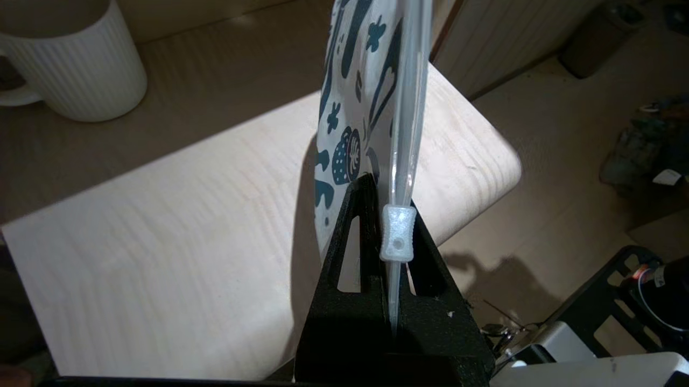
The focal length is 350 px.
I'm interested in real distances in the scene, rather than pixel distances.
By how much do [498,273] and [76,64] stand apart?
3.949ft

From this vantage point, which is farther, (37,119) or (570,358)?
(570,358)

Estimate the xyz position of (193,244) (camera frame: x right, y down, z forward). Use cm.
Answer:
(-12.5, 3.8, 28.9)

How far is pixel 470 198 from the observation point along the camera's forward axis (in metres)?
0.36

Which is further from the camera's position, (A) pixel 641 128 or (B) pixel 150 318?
(A) pixel 641 128

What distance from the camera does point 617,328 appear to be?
47.8cm

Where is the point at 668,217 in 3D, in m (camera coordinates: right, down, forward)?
(1.064, 0.061, 1.134)

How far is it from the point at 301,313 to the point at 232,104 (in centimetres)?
21.7

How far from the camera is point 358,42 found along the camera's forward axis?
0.485 ft

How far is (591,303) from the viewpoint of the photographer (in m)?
0.49

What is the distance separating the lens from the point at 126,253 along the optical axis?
27.6 centimetres

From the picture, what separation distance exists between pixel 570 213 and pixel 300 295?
1364 mm

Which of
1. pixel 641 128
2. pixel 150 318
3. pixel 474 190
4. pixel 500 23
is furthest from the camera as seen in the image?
pixel 641 128

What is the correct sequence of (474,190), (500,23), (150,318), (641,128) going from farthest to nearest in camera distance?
(641,128), (500,23), (474,190), (150,318)

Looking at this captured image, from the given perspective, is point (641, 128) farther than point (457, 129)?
Yes

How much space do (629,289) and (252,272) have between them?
0.53 metres

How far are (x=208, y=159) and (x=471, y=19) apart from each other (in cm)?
88.9

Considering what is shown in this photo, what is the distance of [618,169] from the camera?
4.461ft

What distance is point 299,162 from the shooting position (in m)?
0.34

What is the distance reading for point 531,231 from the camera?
4.107 ft

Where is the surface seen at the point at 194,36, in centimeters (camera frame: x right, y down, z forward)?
(-16.5, -17.9, 38.1)

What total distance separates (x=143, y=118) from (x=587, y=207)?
5.002ft

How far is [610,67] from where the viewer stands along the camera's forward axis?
173.9 centimetres
